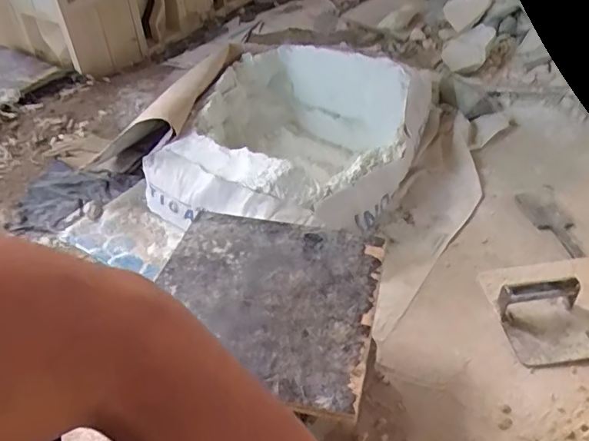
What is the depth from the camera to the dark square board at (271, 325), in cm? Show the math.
Opposite edges: (155, 279), (373, 316)
Actual size parallel to the image plane ≈ 24.2 cm
Size in pixels = √((373 - 155)² + (316 - 279)²) = 221 px
Focal length ≈ 520 px
Depth = focal length × actual size / size in pixels = 520 × 24.2 / 221 = 56.9 cm
